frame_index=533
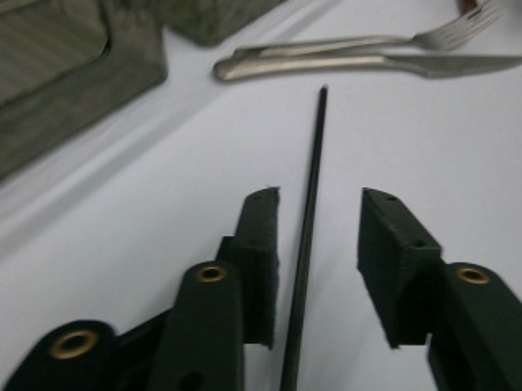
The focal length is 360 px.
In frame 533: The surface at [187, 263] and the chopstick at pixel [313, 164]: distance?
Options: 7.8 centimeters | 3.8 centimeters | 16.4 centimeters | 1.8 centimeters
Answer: 7.8 centimeters
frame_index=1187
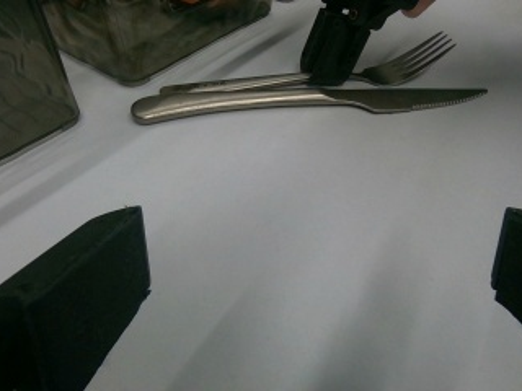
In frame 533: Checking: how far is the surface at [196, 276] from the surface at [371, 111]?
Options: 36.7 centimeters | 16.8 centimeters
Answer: 16.8 centimeters
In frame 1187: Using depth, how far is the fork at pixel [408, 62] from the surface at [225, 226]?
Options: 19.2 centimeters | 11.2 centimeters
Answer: 19.2 centimeters
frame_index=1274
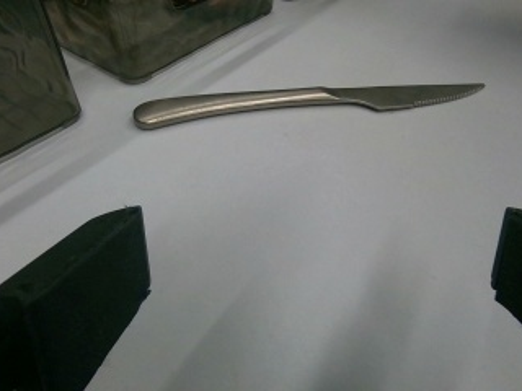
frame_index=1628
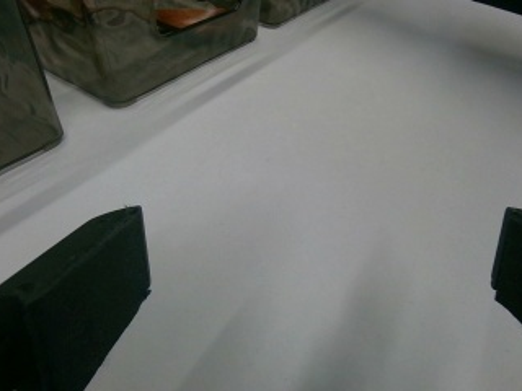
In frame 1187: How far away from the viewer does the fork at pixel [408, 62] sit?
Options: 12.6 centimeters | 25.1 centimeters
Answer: 25.1 centimeters
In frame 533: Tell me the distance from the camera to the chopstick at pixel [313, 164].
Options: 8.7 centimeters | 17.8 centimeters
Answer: 17.8 centimeters
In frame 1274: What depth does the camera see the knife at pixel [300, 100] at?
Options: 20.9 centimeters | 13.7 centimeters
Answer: 20.9 centimeters
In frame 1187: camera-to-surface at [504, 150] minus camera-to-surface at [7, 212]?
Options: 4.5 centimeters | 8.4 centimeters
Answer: 4.5 centimeters
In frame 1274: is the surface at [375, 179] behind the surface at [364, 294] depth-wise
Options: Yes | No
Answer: Yes
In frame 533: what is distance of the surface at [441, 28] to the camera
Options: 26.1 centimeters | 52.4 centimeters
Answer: 26.1 centimeters
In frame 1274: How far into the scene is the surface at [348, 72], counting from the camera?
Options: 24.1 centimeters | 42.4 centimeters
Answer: 24.1 centimeters
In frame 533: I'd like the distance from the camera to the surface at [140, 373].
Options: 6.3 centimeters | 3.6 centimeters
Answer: 6.3 centimeters
